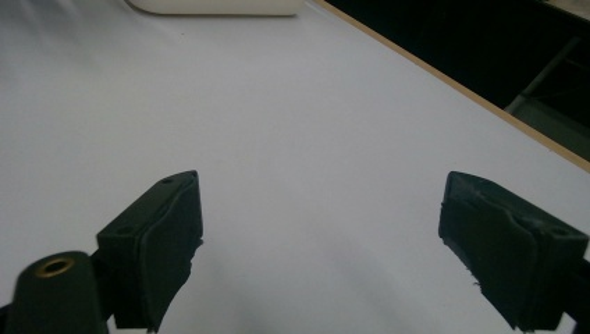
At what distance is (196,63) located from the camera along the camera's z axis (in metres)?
0.281

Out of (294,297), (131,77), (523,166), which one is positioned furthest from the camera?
(523,166)

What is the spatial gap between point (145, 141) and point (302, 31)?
29.6 centimetres

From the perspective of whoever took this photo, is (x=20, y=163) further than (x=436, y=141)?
No

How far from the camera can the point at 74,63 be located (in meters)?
0.232

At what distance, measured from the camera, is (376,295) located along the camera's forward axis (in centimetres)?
16.2

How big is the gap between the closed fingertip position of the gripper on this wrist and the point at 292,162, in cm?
10.8

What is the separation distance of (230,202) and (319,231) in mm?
56

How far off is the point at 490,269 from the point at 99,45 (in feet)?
1.024

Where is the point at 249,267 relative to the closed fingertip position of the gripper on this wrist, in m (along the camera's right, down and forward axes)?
(-0.032, 0.045, 0.041)

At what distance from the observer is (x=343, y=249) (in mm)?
177

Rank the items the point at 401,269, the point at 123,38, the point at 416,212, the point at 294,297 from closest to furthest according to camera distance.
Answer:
1. the point at 294,297
2. the point at 401,269
3. the point at 416,212
4. the point at 123,38

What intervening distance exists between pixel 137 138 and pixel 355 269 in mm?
157

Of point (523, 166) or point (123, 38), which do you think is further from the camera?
point (523, 166)

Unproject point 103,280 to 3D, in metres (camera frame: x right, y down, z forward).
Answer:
(-0.040, 0.024, 0.062)

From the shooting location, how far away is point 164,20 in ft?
1.068

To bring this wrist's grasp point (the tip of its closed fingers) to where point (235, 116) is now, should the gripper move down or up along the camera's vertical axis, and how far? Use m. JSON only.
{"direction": "up", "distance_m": 0.046}

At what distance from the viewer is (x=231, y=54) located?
0.309 metres

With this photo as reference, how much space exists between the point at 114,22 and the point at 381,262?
0.320 metres

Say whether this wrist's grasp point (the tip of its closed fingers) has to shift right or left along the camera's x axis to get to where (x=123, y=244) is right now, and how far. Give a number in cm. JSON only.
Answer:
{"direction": "left", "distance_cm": 4.4}

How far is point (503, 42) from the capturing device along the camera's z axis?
1409mm

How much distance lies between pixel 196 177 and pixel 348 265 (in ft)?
0.366

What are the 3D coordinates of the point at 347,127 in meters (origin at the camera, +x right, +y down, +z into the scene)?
(0.047, -0.035, 0.272)

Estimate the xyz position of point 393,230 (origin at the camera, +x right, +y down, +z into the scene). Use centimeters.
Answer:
(6.5, 4.2, 19.9)

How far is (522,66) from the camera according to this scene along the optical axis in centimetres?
139.2

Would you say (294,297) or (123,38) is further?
(123,38)

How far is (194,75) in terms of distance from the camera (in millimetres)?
265
